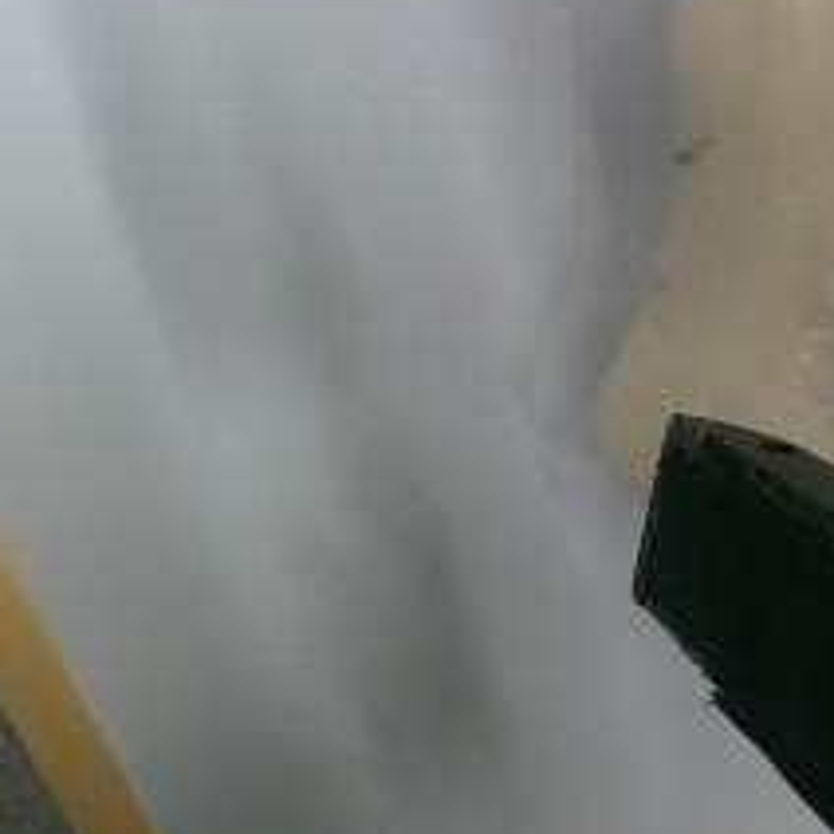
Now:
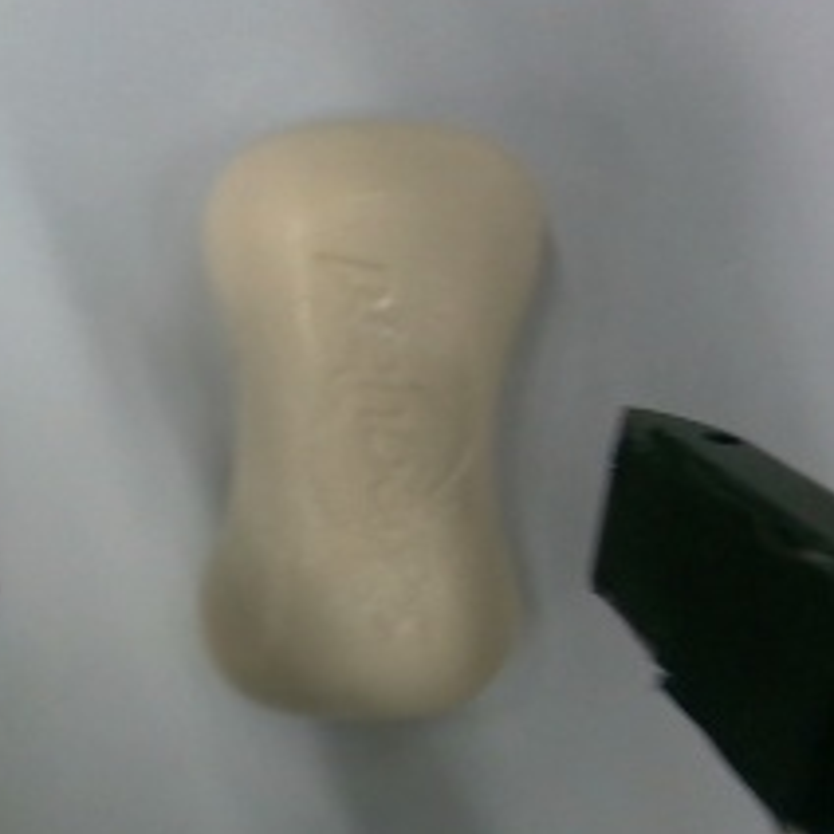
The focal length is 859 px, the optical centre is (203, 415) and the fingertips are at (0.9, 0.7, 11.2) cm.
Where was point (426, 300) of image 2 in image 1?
out of view
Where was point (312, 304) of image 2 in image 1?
[832, 82]
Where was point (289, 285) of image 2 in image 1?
[807, 61]
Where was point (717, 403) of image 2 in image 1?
out of view
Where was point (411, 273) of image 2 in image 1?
out of view
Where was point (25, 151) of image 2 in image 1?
out of view
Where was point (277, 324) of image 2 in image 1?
[776, 104]
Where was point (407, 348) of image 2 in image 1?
out of view
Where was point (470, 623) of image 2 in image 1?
out of view
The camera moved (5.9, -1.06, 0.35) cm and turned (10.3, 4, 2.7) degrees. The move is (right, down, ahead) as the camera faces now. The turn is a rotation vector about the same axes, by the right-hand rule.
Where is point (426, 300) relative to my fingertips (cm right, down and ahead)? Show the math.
In image 1: out of view, so can't triangulate
Depth by eye ≈ 12.0 cm
Right of the camera = (x − centre x) × depth / focal length = (426 − 203) × 12.0 / 859 = 3.1 cm
Down from the camera = (y − centre y) × depth / focal length = (300 − 415) × 12.0 / 859 = -1.6 cm
From the fingertips = (right, down, depth) − fingertips = (3.1, -1.6, 12.0) − (0.9, 0.7, 11.2) = (2.2, -2.3, 0.8) cm
Between the fingers? no
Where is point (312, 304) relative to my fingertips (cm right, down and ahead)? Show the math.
In image 1: (832, 82)
Lens distortion: small
Without the rotation = (832, 82) rotated by (-10.3, -4, -2.7) degrees = (704, 236)
Shift in x = 704 − 312 = 392 px
Pixels from centre = 704 − 203 = 501 px
Depth = (focal length × move right − pixels from centre × move ahead) / shift = (859 × 5.9 − 501 × 0.35) / 392 = (5068.1 − 175.35) / 392 = 4892.75 / 392 = 12.5 cm
Right of the camera = (x − centre x) × depth / focal length = (312 − 203) × 12.5 / 859 = 1.6 cm
Down from the camera = (y − centre y) × depth / focal length = (304 − 415) × 12.5 / 859 = -1.6 cm
From the fingertips = (right, down, depth) − fingertips = (1.6, -1.6, 12.5) − (0.9, 0.7, 11.2) = (0.7, -2.3, 1.3) cm
Between the fingers? no
